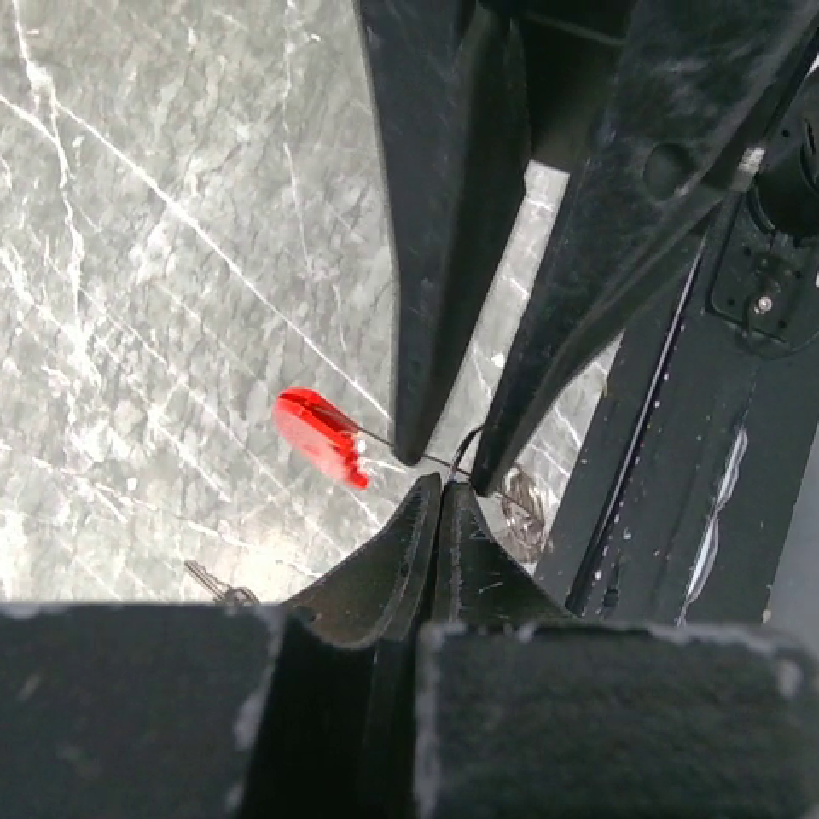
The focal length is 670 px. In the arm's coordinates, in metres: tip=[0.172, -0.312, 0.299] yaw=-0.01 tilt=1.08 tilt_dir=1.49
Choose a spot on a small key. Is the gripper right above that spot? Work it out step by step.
Small key: pixel (215, 587)
Where the gripper would land: (413, 525)
Offset right in the image: about -0.121 m
Offset up in the image: about -0.039 m
Image right, in the arm's axes = (cos(yaw), sin(yaw)) = (cos(-0.01), sin(-0.01)) = (1.000, -0.010)
Image up, in the arm's axes = (-sin(yaw), cos(yaw)) = (0.010, 1.000)
Move = offset right * image right + offset up * image up = -0.121 * (1.000, -0.010) + (-0.039) * (0.010, 1.000) = (-0.121, -0.038) m
New position = tip + move = (0.172, -0.312) + (-0.121, -0.038) = (0.051, -0.350) m
Length of the move = sqrt((-0.121)^2 + (-0.038)^2) = 0.127 m
Lined up (within 0.02 m)? 0.127 >= 0.02, so no
